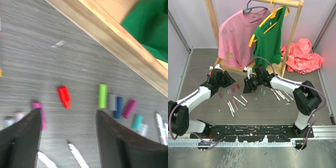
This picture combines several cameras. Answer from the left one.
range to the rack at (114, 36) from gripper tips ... 16.7 cm.
